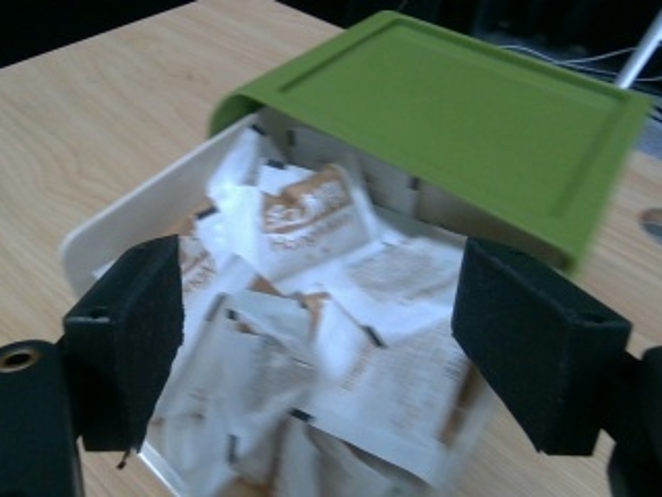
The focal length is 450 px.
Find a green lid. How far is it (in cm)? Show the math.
Position in the image: (501, 127)
Endpoints: (289, 61), (612, 185)
Span in pixels = √((612 - 289)² + (185 - 61)²) = 346 px
True span ≈ 13.7 cm
Distance = focal length · true span / span in pixels = 450 · 13.7 / 346 = 17.8 cm
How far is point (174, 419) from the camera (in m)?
0.158
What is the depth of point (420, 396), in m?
0.140
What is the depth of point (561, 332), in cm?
6.8
